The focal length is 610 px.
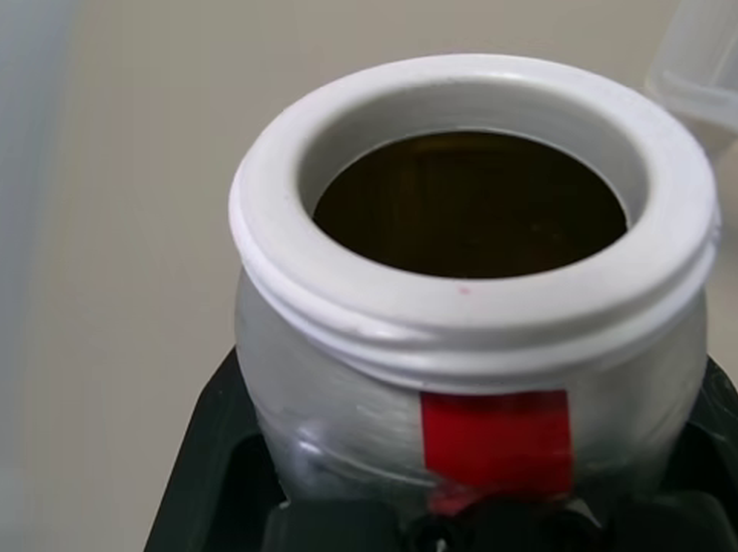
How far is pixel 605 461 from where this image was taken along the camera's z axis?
0.217 ft

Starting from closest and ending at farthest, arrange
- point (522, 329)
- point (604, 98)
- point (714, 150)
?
point (522, 329) < point (604, 98) < point (714, 150)

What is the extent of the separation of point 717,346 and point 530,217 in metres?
0.131

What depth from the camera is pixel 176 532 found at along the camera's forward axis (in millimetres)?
71

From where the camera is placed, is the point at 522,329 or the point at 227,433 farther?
the point at 227,433

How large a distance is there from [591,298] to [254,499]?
5.1 centimetres

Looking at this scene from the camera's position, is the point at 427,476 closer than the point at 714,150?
Yes

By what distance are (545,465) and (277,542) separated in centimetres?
2.9

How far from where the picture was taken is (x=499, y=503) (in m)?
0.062

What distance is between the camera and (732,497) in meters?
0.070

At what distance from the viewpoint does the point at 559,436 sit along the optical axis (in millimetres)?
62

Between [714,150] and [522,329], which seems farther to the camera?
[714,150]

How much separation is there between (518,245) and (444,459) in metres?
0.041

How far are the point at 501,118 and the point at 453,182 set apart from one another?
0.040 ft

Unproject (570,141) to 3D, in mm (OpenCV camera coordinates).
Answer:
(28, -19, 81)

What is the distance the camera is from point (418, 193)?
0.091 metres

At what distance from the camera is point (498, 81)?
81mm

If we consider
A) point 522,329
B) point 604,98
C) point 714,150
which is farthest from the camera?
point 714,150

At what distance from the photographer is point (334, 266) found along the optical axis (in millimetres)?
60

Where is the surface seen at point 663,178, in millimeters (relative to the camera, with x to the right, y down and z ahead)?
(33, -11, 66)

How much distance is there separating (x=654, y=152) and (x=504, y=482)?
0.137 ft

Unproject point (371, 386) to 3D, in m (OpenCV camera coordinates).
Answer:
(0.000, 0.011, 0.063)

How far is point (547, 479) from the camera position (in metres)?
0.063
